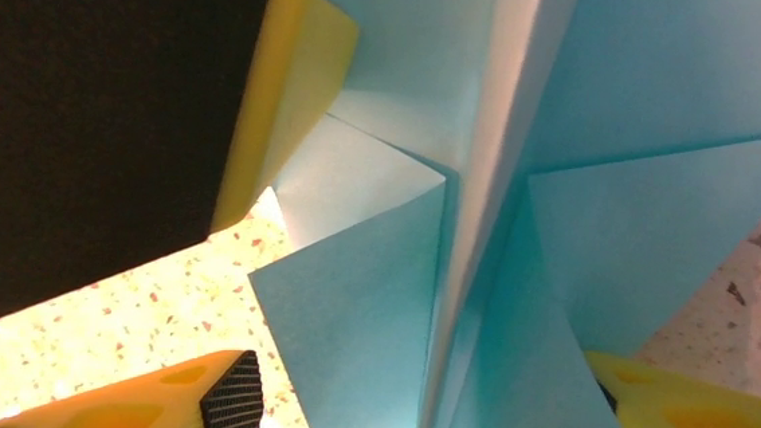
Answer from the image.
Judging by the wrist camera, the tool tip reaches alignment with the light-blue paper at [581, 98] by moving up.
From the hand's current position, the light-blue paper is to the right.
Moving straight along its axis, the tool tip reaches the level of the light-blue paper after 0.6 in.
